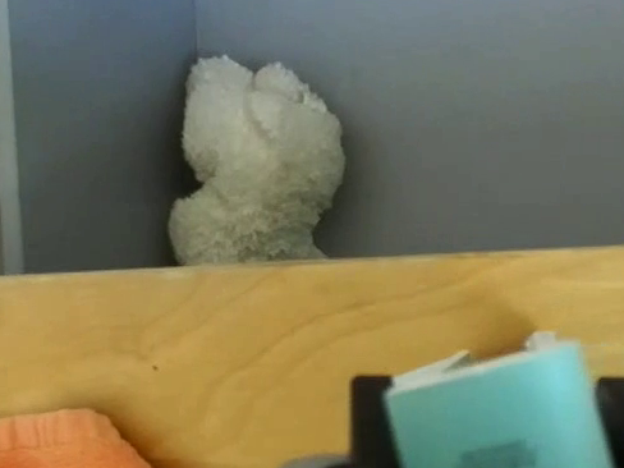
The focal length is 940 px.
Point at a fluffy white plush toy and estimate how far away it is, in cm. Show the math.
Pixel: (257, 164)
Edge pixels: (183, 157), (343, 177)
Apparent size = sqrt((343 - 183)^2 + (177 - 157)^2) = 161 px
True size ≈ 8.8 cm
Distance = focal length * true size / apparent size = 940 * 8.8 / 161 = 51.4 cm
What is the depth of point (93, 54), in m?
0.494
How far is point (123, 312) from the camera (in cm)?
33.2
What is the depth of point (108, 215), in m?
0.502
